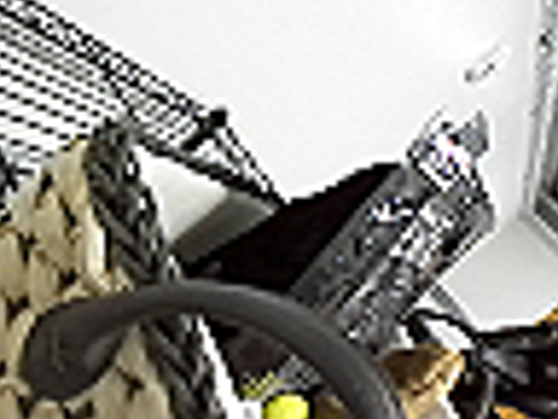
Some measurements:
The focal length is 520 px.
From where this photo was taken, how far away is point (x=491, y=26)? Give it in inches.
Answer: 53.7 in
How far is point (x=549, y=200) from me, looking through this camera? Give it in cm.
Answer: 405.9 cm
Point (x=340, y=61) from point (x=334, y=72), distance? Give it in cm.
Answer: 3.0 cm
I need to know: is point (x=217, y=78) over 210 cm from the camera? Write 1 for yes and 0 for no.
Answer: 0
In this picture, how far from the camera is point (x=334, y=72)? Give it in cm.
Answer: 111.6 cm
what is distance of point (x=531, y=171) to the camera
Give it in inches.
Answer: 114.9 in
